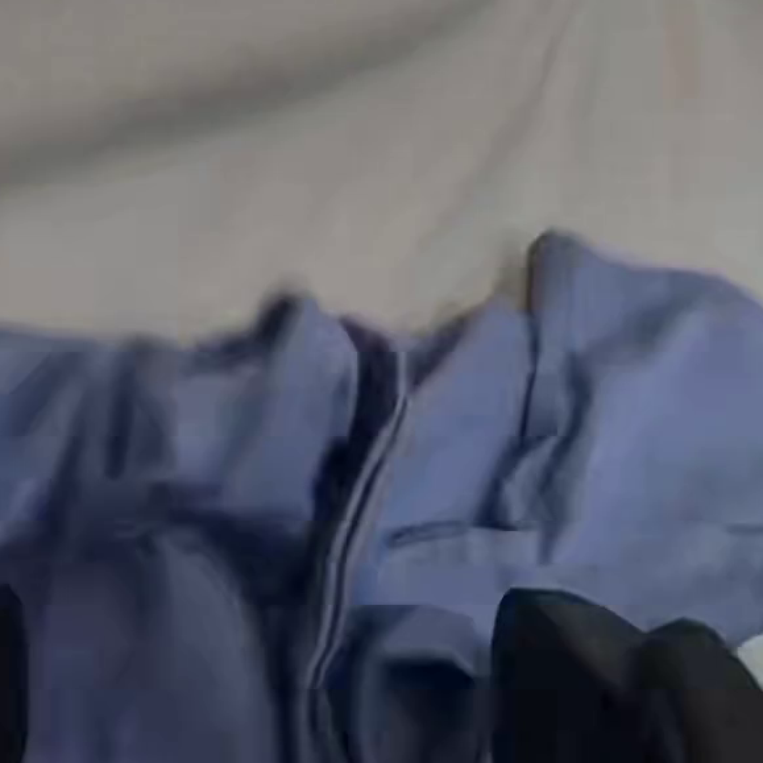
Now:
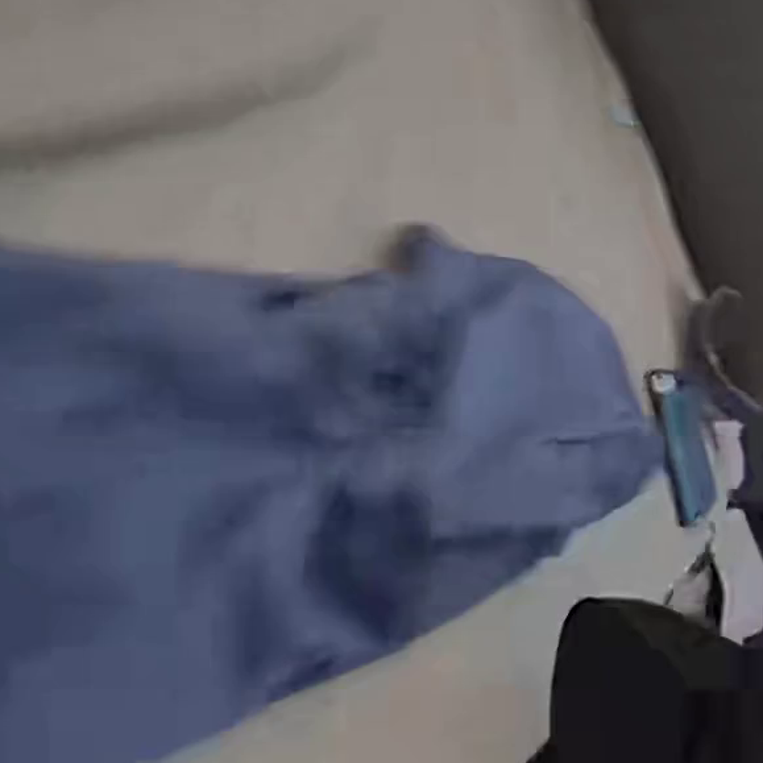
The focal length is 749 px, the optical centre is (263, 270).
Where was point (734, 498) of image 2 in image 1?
out of view
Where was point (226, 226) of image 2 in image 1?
[239, 261]
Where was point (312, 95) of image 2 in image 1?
[399, 66]
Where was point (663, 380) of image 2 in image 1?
out of view
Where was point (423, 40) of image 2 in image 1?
out of view
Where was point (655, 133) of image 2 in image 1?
out of view
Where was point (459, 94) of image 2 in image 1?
[620, 54]
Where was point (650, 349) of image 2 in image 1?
out of view
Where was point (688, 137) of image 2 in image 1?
out of view
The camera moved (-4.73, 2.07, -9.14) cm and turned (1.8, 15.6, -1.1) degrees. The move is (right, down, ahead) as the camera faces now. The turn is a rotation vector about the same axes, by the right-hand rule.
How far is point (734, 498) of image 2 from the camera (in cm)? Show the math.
Same point in image 1: out of view, so can't triangulate
Depth by eye ≈ 87.5 cm
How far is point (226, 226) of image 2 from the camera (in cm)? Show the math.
Same point in image 1: (239, 261)
Lens distortion: small
With the camera's turn undone = (239, 261) rotated by (-1.8, -15.6, 1.1) degrees = (28, 282)
Disparity in x = 28 − 226 = -198 px
Pixels from centre = 28 − 263 = -235 px
Depth = (focal length × move right − pixels from centre × move ahead) ÷ disparity = (749 × (-4.73) − (-235) × (-9.14)) ÷ (-198) = (-3542.77 − 2147.9) ÷ (-198) = -5690.67 ÷ (-198) = 28.7 cm
